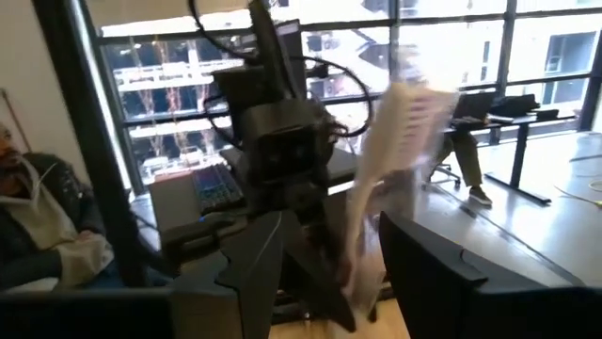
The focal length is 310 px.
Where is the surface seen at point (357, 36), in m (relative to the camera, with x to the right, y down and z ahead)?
(0.564, -1.485, 3.390)

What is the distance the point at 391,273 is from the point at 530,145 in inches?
184.58

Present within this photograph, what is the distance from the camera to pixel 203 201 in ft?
3.40

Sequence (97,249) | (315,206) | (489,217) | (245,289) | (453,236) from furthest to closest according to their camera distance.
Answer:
(489,217) → (453,236) → (97,249) → (315,206) → (245,289)

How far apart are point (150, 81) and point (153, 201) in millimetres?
2570

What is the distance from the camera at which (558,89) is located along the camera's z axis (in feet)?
12.76

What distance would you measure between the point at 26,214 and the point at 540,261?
2801 mm

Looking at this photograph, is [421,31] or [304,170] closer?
[304,170]

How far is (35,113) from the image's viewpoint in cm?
278.1

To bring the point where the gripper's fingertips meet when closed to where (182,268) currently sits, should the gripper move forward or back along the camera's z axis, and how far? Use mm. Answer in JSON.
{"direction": "forward", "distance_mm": 85}

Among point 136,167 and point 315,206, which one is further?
point 136,167

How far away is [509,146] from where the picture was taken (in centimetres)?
383.0

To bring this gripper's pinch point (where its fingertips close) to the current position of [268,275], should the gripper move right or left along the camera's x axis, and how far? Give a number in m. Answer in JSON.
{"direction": "left", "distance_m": 0.021}

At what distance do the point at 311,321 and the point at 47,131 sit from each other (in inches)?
133.01

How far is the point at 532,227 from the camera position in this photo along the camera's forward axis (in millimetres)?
2393

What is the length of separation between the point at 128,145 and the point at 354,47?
2.75 meters

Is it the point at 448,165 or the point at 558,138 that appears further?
the point at 558,138

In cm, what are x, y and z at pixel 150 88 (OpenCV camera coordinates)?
(-167.9, -85.8, 323.9)

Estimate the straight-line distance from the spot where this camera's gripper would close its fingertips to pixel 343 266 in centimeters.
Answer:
6.3

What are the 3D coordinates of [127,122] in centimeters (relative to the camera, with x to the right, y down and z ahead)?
(-196.3, -50.3, 328.9)

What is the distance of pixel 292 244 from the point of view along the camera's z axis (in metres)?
0.18

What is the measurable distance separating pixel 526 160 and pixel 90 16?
4857 mm

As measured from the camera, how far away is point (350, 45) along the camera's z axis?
3.41 meters

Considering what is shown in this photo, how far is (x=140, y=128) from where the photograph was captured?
333.4cm

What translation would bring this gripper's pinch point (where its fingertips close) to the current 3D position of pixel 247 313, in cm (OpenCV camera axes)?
(-2.3, 1.2, -4.6)

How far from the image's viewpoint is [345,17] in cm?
332.1

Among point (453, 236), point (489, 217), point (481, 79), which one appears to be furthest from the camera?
point (481, 79)
